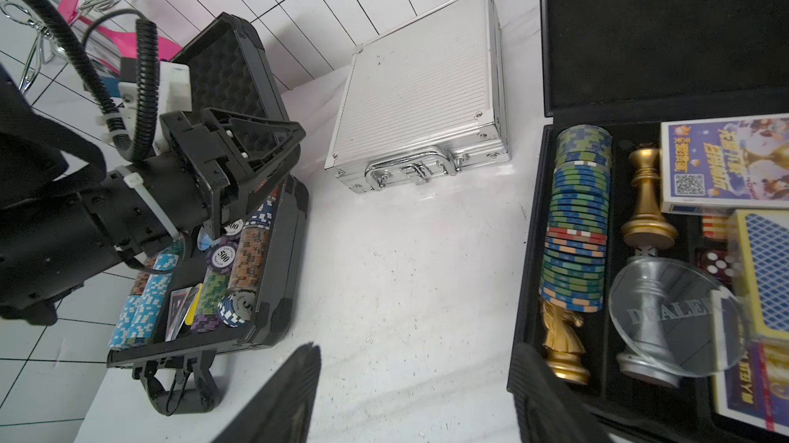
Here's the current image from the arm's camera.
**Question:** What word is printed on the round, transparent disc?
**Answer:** Dealer

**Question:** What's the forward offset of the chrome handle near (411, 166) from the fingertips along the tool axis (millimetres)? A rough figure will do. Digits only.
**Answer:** 256

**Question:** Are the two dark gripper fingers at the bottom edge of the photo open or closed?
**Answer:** They are open.

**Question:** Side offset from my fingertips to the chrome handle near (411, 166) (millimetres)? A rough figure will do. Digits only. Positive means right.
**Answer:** -7

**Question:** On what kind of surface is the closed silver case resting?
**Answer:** A white, marble-like surface

